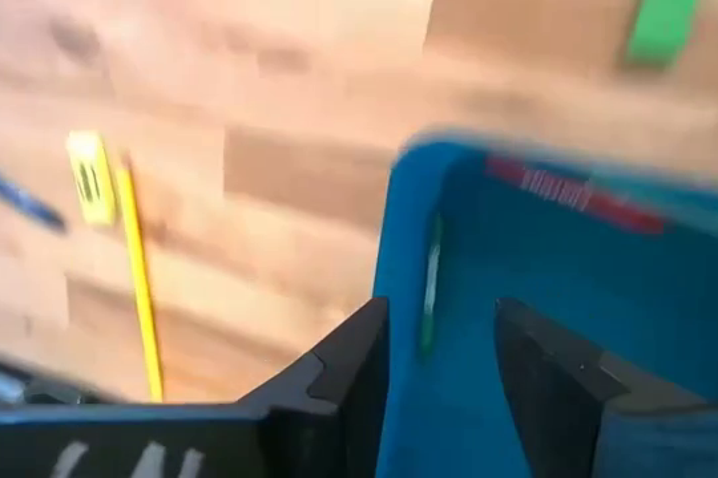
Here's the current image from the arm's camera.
Is the red crayon at (572, 193) neither right of the centre nor in the exact middle of the photo? Answer in JSON.
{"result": "no"}
In the camera view, is neither 'the gripper is right of the small green block at (664, 31)' nor 'the small green block at (664, 31) is left of the gripper' false? Answer in JSON.
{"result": "no"}
To find the thin green stick at (430, 299) in the image after spotting the small green block at (664, 31), should I look right or left? Answer in JSON.
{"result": "left"}
If you spun the picture half a turn, which of the red crayon at (572, 193) or the small green block at (664, 31) would sit higher in the frame? Answer in JSON.
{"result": "the red crayon"}
In a left-right mirrored copy of the photo, which side of the red crayon at (572, 193) is the thin green stick at (430, 299) on, right or left? Answer in JSON.
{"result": "right"}
